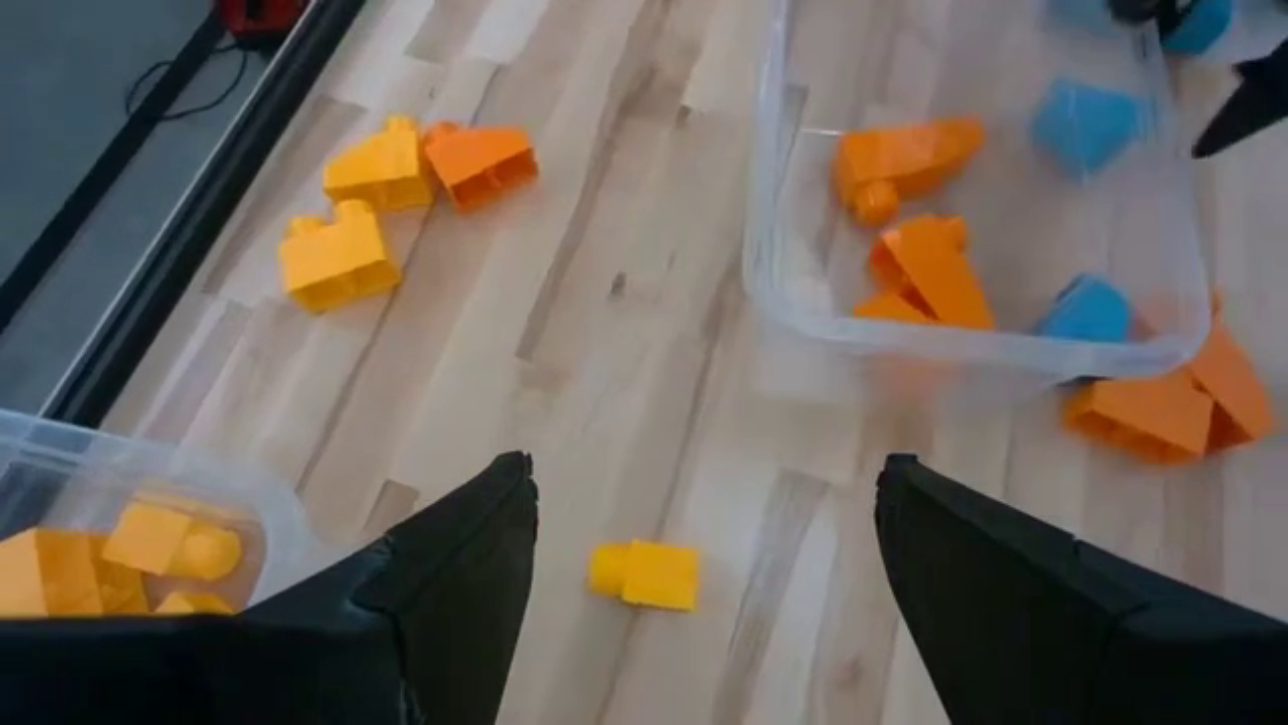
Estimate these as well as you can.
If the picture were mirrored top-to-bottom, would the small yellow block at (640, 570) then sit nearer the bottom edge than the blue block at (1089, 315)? no
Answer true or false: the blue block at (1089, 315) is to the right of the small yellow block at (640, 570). true
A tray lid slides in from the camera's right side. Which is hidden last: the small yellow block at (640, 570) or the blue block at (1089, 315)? the small yellow block
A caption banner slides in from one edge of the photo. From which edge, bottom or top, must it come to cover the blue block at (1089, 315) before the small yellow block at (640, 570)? top
